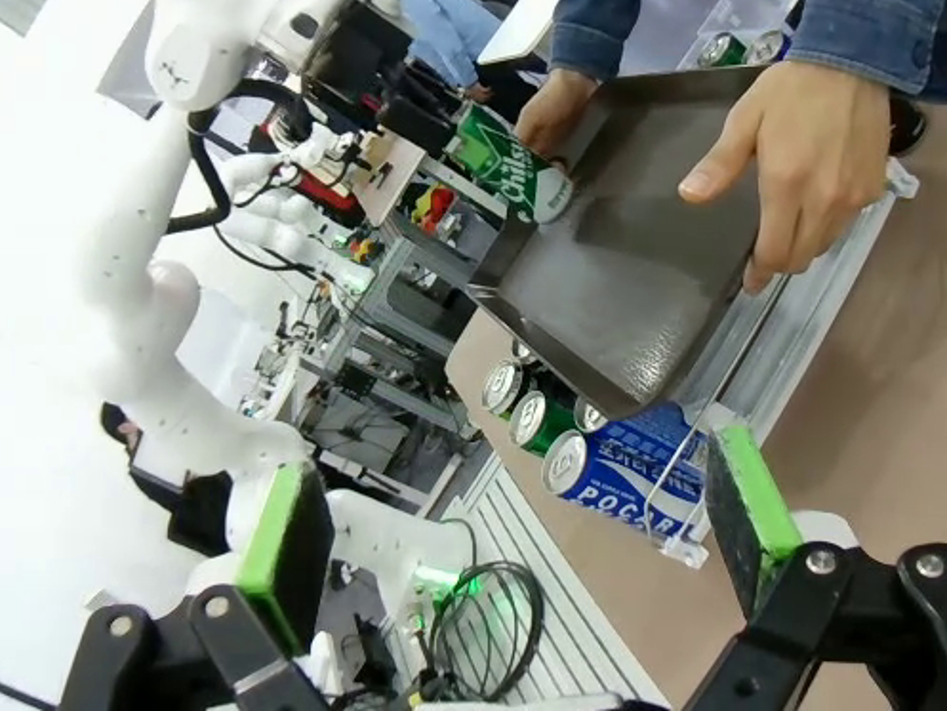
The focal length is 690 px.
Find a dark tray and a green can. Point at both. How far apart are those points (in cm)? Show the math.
Dark tray: pixel (616, 290), depth ≈ 58.3 cm
Green can: pixel (540, 420), depth ≈ 56.9 cm
Difference in the image plane ≈ 12.6 cm
Depth difference = 58.3 - 56.9 = 1.4 cm
Straight-line distance = √(difference in the image plane² + depth difference²) = √(12.6² + 1.4²) = 12.7 cm
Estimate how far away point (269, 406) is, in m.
2.482
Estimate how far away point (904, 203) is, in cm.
55.4
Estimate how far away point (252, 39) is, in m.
0.519
